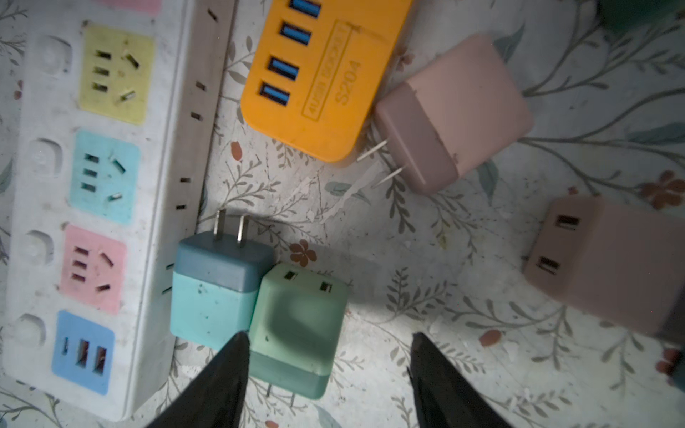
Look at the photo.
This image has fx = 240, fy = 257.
Determine if the end effector, advanced 1 inch along its pointing direction, would still be short of the mint plug seen at (300, 318). Reply YES or NO. -> NO
Need depth of the loose teal plug seen at (213, 285) from the camera. I need it in inches. -> It's 4.3 inches away.
pointing at the loose teal plug seen at (213, 285): required horizontal and vertical move
I need it in inches. -> It needs 2.1 inches to the left and 0.4 inches up.
Which side would I find the mint plug seen at (300, 318) on relative to my fingers, left or right? -> Left, judging by the image.
